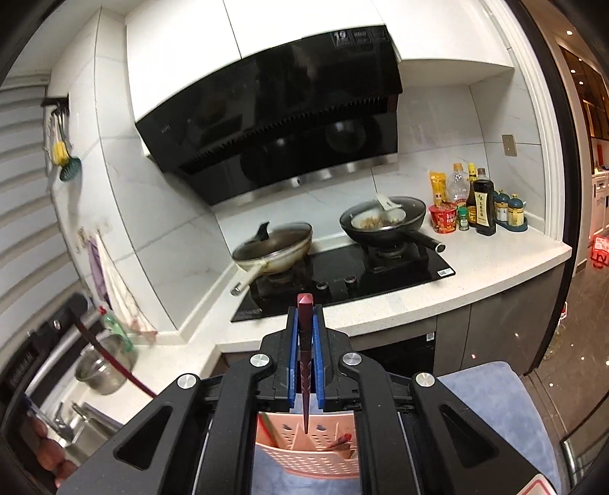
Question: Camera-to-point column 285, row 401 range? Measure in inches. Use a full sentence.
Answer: Point column 285, row 401 sits 2.6 inches from the camera.

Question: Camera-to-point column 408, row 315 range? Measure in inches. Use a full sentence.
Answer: Point column 408, row 315 sits 22.9 inches from the camera.

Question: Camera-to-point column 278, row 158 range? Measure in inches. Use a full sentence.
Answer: Point column 278, row 158 sits 35.4 inches from the camera.

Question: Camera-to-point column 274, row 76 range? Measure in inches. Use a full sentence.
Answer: Point column 274, row 76 sits 21.7 inches from the camera.

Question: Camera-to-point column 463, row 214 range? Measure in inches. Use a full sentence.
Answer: Point column 463, row 214 sits 33.8 inches from the camera.

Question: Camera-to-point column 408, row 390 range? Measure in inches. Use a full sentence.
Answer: Point column 408, row 390 sits 2.7 inches from the camera.

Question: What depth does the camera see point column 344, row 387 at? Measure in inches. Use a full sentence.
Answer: The camera's distance to point column 344, row 387 comes out to 2.7 inches.

